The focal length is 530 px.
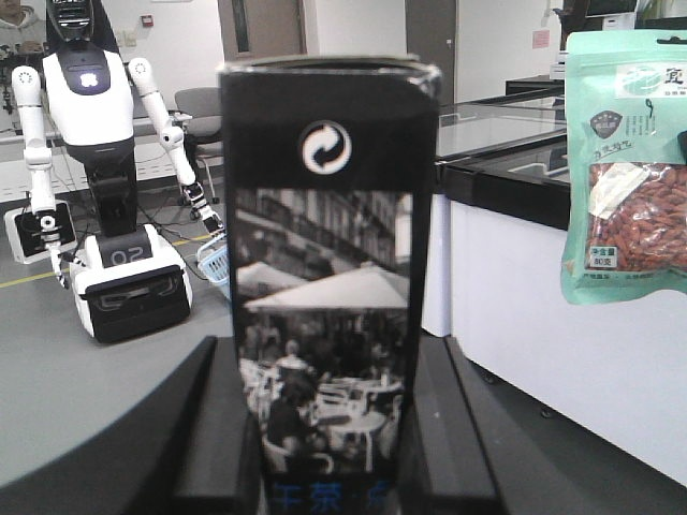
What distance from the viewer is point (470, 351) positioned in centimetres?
135.1

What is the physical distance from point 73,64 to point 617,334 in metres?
1.942

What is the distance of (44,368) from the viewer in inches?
79.92

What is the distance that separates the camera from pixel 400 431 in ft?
0.298

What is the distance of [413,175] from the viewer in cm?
7.9

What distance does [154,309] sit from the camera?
2172mm

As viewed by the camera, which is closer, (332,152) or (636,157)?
(332,152)

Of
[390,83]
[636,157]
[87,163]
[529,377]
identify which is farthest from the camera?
[87,163]

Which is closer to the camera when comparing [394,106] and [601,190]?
[394,106]

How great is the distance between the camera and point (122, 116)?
6.694 feet

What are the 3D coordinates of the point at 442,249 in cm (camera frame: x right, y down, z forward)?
(28.4, 3.9, 134.3)

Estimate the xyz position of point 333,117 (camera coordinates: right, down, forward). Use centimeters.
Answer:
(0.0, -1.7, 7.7)

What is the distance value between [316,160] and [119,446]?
4.8 centimetres

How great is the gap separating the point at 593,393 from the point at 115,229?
1873 mm

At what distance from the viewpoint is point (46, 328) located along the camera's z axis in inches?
92.43

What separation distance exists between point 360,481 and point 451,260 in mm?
1279

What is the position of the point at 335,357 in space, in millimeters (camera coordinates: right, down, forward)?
(1, 20, 86)

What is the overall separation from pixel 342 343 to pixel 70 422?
1.921 meters

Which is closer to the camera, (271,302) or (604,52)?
(271,302)

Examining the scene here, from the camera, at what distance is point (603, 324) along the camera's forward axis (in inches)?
39.67

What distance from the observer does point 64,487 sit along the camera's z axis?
64 mm

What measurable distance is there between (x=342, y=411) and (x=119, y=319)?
221.5 centimetres

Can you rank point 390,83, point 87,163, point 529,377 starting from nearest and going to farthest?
point 390,83 < point 529,377 < point 87,163
